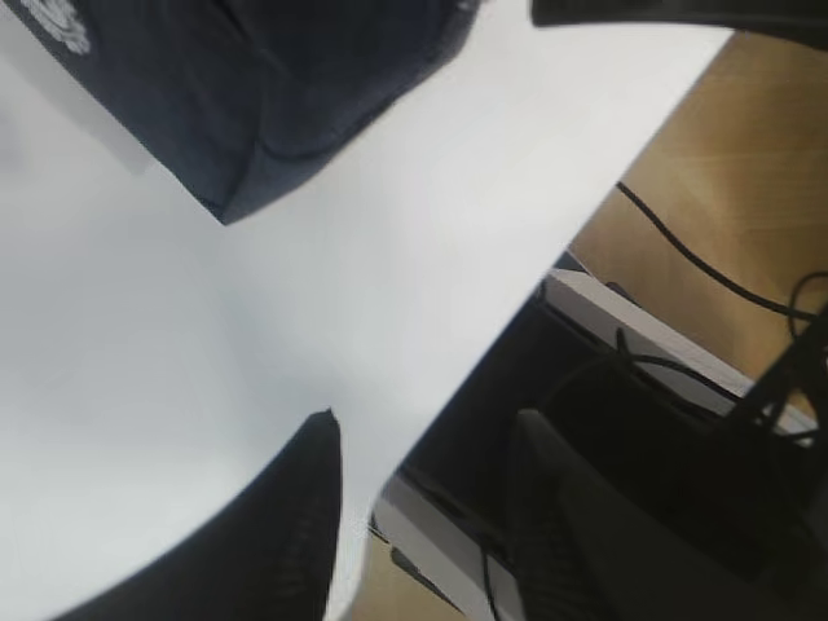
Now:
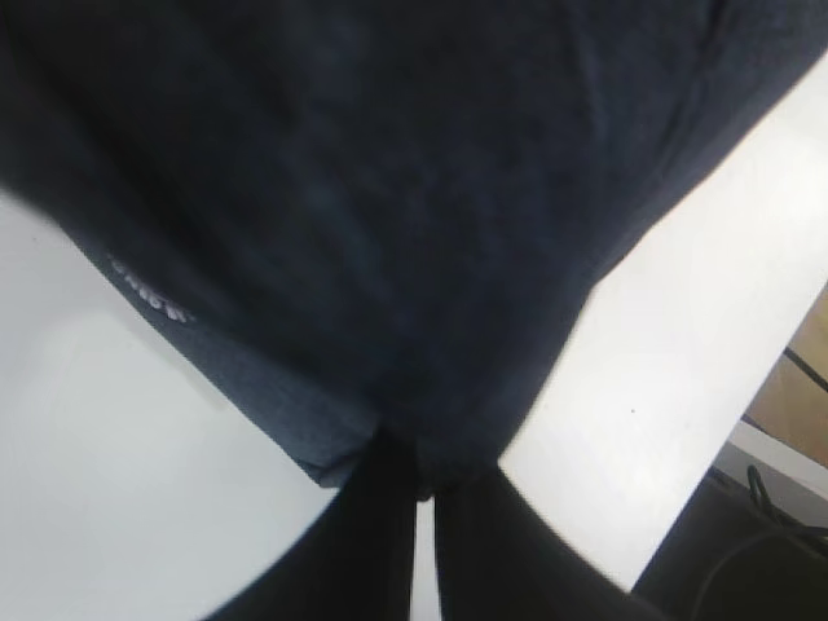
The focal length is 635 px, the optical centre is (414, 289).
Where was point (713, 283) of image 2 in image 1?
[566, 118]
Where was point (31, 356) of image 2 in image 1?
out of view
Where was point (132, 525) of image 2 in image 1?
[42, 273]
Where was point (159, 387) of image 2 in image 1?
[65, 153]
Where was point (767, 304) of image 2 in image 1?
[610, 141]
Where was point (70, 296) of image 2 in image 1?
out of view
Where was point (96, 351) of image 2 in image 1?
[5, 114]
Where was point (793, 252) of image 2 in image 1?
[637, 98]
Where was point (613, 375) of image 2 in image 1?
[474, 188]
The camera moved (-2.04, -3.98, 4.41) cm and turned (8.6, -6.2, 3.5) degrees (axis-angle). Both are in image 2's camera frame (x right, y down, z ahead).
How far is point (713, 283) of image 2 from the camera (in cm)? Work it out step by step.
In image 1: (566, 118)
Lens distortion: small
Without the rotation = (566, 118) rotated by (-8.6, 6.2, -3.5) degrees = (627, 202)
Shift in x = 627 - 713 = -86 px
Pixels from centre = 627 - 414 = 213 px
Depth = (focal length · move right - pixels from centre · move ahead) / shift = (635 · (-2.04) - 213 · 4.41) / (-86) = (-1295.4 - 939.33) / (-86) = -2234.73 / (-86) = 26.0 cm
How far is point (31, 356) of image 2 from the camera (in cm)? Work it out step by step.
In image 1: out of view, so can't triangulate
Depth by eye ≈ 21.1 cm
